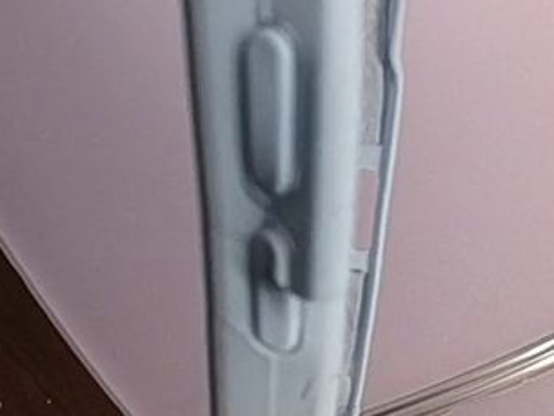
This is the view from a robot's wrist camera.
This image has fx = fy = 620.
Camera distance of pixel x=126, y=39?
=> Depth: 57.3 centimeters.
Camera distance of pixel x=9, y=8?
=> Depth: 54.5 centimeters.
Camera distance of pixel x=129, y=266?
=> Depth: 68.9 centimeters.
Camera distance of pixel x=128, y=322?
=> Depth: 72.5 centimeters.
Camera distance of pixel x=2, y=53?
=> Depth: 56.4 centimeters.
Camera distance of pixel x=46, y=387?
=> Depth: 61.1 centimeters.
